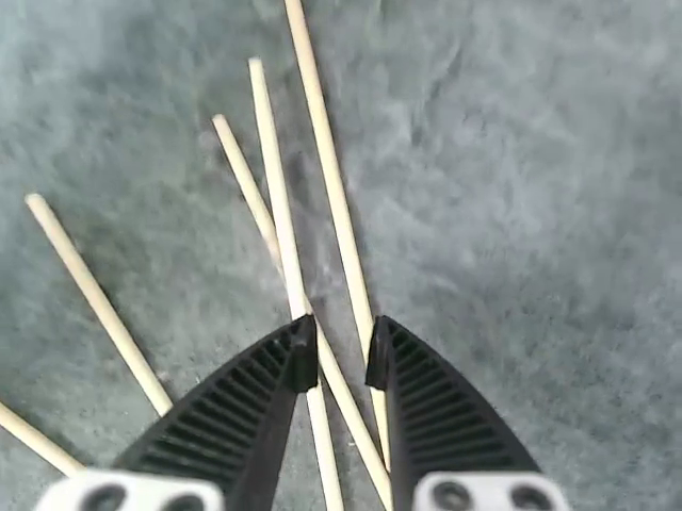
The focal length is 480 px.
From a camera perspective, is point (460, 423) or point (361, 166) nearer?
point (460, 423)

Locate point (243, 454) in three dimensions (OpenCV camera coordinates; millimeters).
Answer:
(-19, 35, 85)

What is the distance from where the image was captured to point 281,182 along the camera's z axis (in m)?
0.17

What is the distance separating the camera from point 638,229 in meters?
0.17

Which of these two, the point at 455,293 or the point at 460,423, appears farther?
the point at 455,293

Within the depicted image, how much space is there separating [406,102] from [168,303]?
113 millimetres

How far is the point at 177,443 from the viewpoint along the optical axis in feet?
0.28

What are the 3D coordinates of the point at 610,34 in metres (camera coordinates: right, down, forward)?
(0.093, -0.080, 0.174)

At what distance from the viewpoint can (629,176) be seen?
17.1cm

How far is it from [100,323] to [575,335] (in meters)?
0.17

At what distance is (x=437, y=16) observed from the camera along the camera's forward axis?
176 mm

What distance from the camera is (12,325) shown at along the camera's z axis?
177 millimetres

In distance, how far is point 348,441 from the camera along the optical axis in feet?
0.57

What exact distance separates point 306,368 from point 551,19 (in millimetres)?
152

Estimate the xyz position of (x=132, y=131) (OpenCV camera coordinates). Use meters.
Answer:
(-0.081, -0.046, 0.177)

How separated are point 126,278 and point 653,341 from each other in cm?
19.0

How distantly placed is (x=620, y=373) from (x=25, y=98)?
0.784 ft

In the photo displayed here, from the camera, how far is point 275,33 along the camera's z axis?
0.18 m

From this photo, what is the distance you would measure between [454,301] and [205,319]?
90mm

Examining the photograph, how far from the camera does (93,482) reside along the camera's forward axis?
0.07 metres
